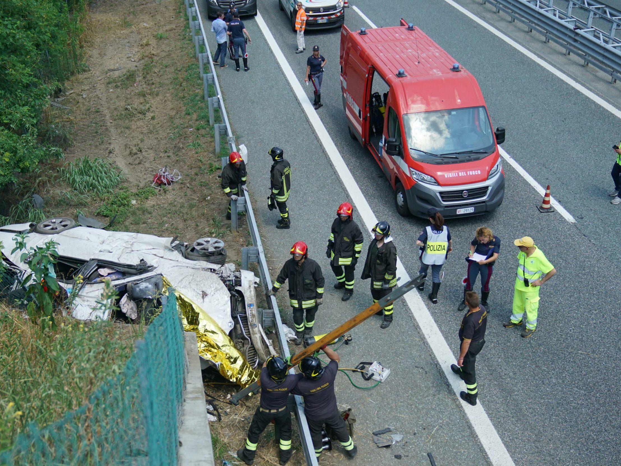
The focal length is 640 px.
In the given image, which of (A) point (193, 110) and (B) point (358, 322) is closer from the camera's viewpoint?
(B) point (358, 322)

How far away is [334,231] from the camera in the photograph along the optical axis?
32.9 feet

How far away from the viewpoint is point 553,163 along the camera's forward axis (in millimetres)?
13389

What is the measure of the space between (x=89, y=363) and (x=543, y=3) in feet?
61.9

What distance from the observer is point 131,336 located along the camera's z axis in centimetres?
610

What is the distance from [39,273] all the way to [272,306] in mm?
3204

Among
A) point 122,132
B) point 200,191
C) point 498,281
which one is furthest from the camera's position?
point 122,132

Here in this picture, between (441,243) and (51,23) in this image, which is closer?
(441,243)

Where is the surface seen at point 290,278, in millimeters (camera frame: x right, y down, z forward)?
(-285, 659, 9153)

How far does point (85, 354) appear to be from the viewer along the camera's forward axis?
15.2 feet

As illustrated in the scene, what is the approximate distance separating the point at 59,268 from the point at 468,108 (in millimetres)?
7837

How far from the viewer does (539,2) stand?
1941 cm

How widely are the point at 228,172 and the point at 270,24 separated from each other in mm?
11456

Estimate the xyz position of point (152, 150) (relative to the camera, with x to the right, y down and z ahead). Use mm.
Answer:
(-3810, -1990, 15401)

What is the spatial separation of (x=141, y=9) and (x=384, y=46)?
1416 centimetres

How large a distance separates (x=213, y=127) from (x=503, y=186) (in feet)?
23.7

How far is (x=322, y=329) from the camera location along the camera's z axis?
9780mm

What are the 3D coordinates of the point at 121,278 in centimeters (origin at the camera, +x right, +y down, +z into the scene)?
(-267, 65, 907)

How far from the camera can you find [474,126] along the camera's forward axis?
39.9 ft

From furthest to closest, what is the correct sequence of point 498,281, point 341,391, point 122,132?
point 122,132
point 498,281
point 341,391

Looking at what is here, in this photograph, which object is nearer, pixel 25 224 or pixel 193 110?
pixel 25 224

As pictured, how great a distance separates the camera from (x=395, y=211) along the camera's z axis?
12457mm

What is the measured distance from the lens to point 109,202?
13249mm
